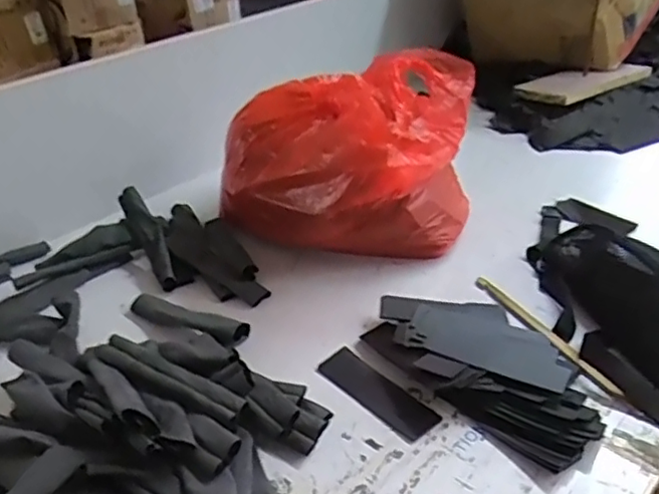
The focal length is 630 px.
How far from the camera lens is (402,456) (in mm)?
625

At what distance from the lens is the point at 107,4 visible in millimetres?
2187

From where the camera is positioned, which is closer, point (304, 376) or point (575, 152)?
point (304, 376)

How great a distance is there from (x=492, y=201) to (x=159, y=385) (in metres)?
1.020

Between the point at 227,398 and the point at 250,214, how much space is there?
0.347 m

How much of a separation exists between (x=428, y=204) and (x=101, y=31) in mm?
1747

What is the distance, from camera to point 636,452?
0.616m

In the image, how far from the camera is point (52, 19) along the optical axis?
215.8cm

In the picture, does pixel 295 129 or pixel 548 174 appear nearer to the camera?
pixel 295 129

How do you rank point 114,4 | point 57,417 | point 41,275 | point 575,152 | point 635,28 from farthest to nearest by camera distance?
1. point 114,4
2. point 635,28
3. point 575,152
4. point 41,275
5. point 57,417

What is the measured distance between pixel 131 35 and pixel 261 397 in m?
1.990

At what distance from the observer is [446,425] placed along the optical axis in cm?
65.5

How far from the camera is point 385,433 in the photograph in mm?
649

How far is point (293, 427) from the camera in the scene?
0.626 meters

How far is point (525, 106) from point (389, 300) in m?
0.672

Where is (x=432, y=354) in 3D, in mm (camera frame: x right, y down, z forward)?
(113, 119, 692)

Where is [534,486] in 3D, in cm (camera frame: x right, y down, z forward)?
(19.1, 22.3, 58.6)

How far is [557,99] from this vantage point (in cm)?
127.2

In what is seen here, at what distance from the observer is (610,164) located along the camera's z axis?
4.006ft

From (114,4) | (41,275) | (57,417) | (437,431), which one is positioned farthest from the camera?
(114,4)

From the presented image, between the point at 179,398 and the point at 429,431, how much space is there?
10.08 inches

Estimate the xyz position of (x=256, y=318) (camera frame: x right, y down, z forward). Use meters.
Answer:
(-0.095, 0.094, 0.825)
